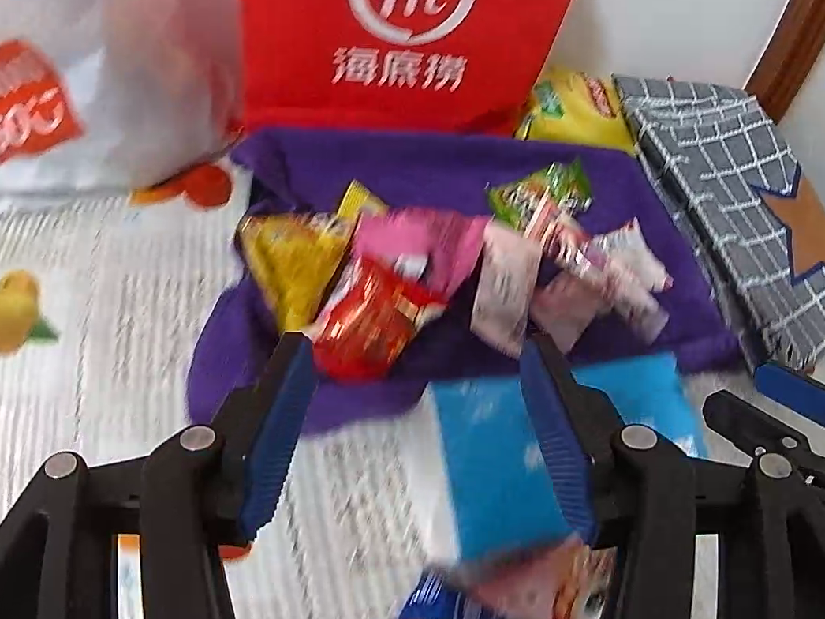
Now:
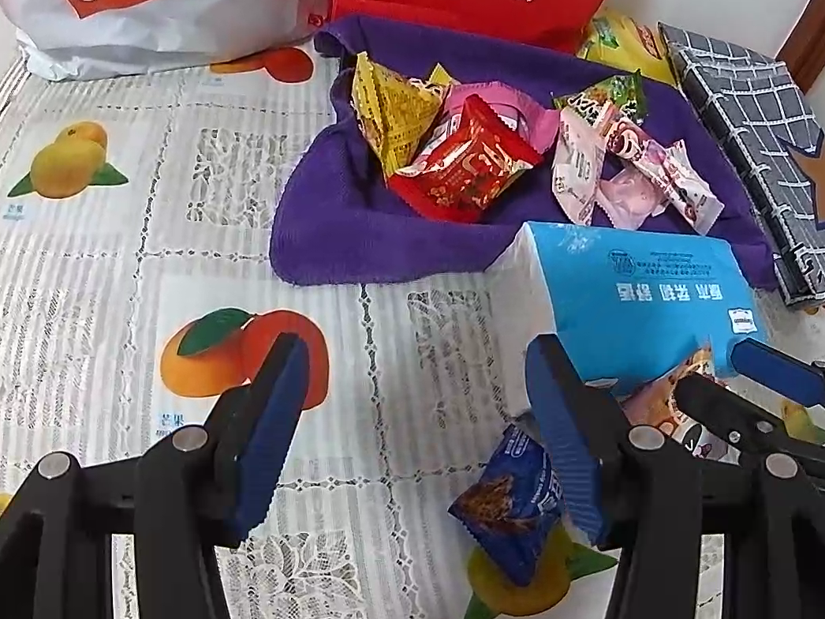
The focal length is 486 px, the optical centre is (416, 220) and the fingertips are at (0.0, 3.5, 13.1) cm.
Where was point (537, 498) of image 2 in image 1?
out of view
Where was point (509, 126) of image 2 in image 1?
[414, 274]
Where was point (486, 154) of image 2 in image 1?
[388, 308]
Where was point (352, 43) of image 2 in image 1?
[261, 168]
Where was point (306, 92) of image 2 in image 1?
[223, 221]
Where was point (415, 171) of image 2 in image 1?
[317, 331]
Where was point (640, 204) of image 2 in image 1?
[581, 310]
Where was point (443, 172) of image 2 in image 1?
[342, 335]
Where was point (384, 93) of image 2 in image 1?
[274, 258]
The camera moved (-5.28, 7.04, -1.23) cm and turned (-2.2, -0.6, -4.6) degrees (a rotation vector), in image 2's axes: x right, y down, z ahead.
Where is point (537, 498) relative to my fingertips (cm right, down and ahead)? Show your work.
Match in image 1: out of view, so can't triangulate
Depth by eye ≈ 18.9 cm
Right of the camera ≈ 5.5 cm
Down from the camera ≈ 12.5 cm
Offset = (right, down, depth) - fingertips = (5.5, 12.5, 18.9) - (0.0, 3.5, 13.1) = (5.5, 9.0, 5.8) cm
Is that point where the fingertips would close? no
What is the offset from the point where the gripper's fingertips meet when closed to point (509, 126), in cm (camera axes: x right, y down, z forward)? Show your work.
Match in image 1: (414, 274)
Lens distortion: small
With the camera's turn undone = (414, 274) rotated by (2.2, 0.6, 4.6) degrees = (416, 255)
Shift in y = 255 - 126 = 129 px
Pixels from centre = 255 - 220 = 35 px
Depth = (focal length · move down - pixels from centre · move ahead) / shift = (486 · 7.04 - 35 · (-1.23)) / 129 = (3421.44 - (-43.05)) / 129 = 3464.49 / 129 = 26.9 cm
Right of the camera ≈ 5.3 cm
Down from the camera ≈ -5.3 cm
Offset = (right, down, depth) - fingertips = (5.3, -5.3, 26.9) - (0.0, 3.5, 13.1) = (5.3, -8.8, 13.8) cm
Is that point where the fingertips would close? no
